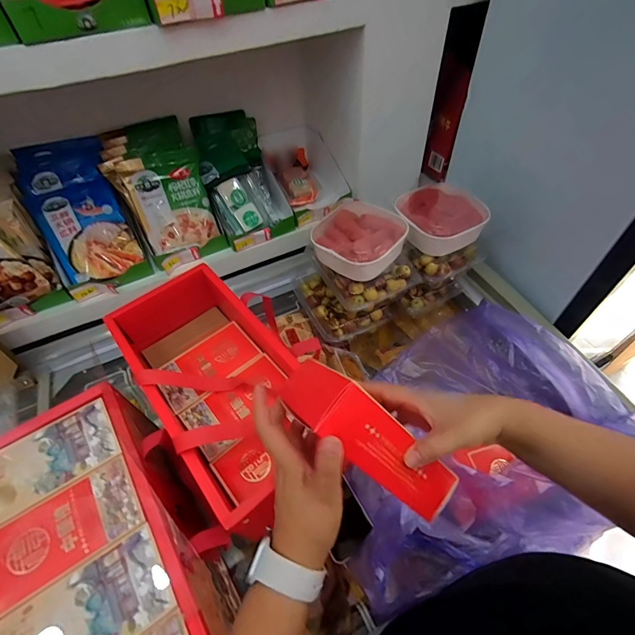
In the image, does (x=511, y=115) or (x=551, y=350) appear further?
(x=511, y=115)

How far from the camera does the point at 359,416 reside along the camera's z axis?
11.18 inches

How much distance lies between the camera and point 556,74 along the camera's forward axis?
2.109 feet

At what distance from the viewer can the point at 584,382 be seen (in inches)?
25.52

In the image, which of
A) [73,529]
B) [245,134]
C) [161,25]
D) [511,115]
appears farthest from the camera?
[245,134]

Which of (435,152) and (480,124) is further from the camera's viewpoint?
(435,152)

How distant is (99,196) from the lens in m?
0.80

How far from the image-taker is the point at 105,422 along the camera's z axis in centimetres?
47.8

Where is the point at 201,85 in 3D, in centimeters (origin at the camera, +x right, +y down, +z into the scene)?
(-27.4, -55.1, 84.5)

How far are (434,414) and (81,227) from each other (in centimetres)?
82.4

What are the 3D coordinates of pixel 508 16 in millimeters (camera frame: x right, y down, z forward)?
(358, -562, 660)

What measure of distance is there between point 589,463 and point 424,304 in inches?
19.95

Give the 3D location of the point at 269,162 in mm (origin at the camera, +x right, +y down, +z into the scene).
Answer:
(-134, -436, 996)

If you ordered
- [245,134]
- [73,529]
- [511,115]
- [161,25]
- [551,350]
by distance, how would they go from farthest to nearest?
[245,134]
[511,115]
[551,350]
[161,25]
[73,529]

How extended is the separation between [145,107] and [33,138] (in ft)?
0.81

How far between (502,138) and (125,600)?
103.6 cm

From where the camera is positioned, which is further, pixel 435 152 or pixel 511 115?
pixel 435 152

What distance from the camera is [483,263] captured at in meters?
0.86

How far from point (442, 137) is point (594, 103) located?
1.230 ft

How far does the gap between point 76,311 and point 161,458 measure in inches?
16.87

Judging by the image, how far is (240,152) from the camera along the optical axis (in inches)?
34.62

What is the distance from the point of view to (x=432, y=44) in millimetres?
737

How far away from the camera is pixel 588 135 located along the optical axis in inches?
25.43
